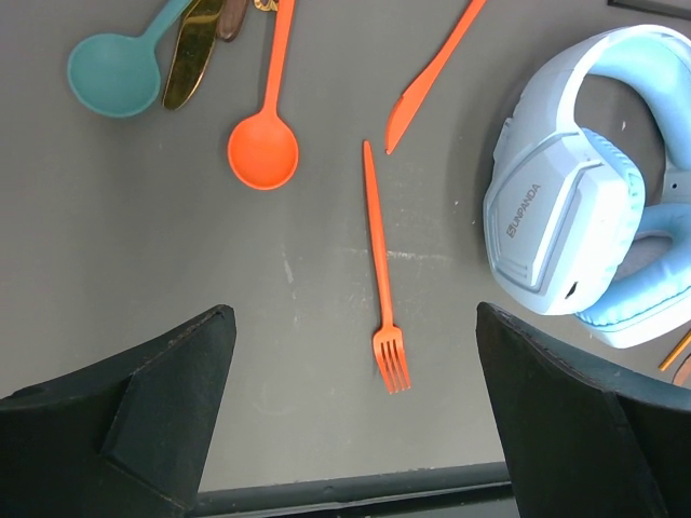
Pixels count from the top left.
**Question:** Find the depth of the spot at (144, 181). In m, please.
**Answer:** From where the picture was taken, the spot at (144, 181) is about 0.25 m away.

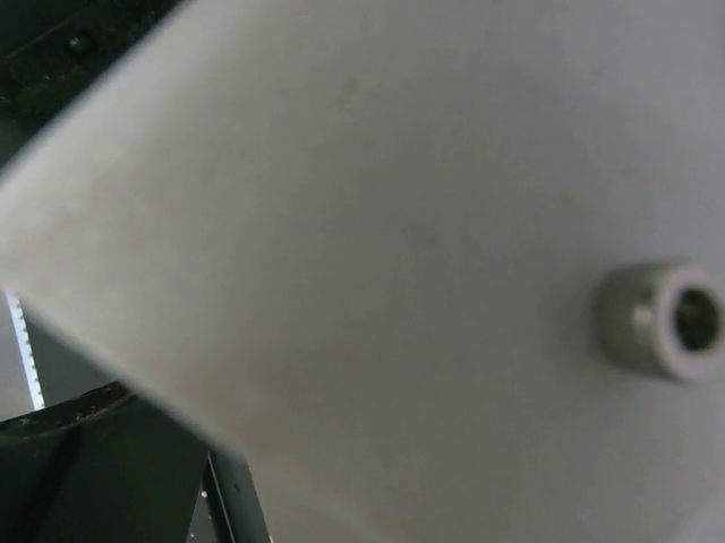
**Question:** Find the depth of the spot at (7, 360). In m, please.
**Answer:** From where the picture was taken, the spot at (7, 360) is about 0.37 m away.

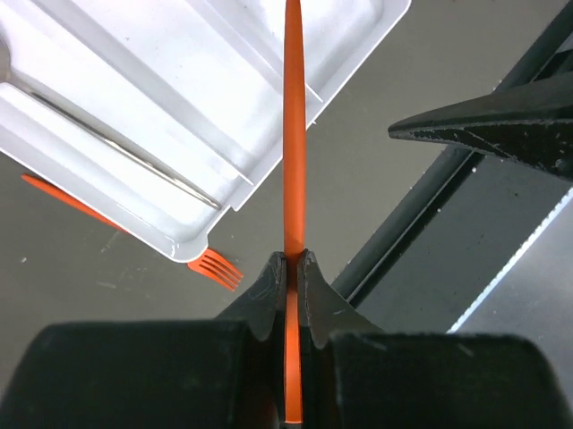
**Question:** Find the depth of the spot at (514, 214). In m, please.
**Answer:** From where the picture was taken, the spot at (514, 214) is about 0.37 m away.

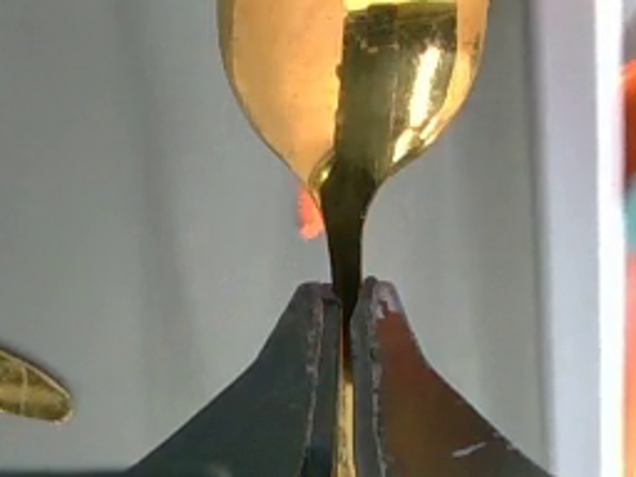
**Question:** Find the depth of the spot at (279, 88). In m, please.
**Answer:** From where the picture was taken, the spot at (279, 88) is about 0.12 m away.

